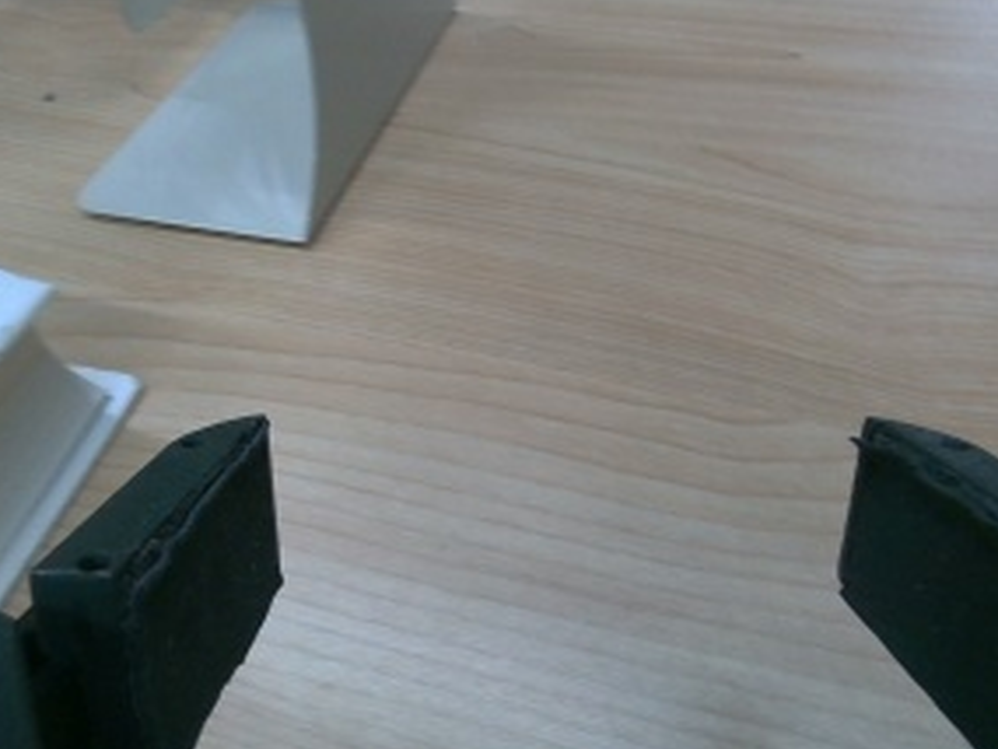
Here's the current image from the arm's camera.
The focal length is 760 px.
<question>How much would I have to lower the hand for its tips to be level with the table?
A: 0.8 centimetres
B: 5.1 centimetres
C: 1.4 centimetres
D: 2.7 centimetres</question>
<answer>B: 5.1 centimetres</answer>
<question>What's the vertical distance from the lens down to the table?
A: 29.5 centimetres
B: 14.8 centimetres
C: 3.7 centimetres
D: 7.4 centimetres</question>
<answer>B: 14.8 centimetres</answer>
